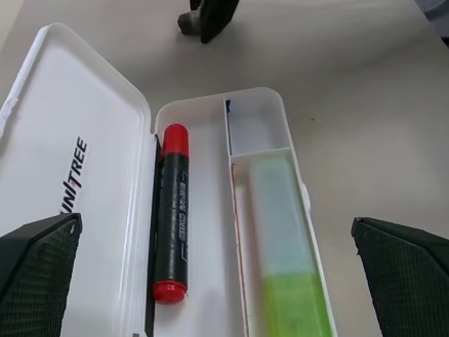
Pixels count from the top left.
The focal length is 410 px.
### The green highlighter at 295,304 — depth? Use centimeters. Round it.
19 cm

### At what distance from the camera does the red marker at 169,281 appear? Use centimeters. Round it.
21 cm

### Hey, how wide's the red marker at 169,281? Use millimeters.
16 mm

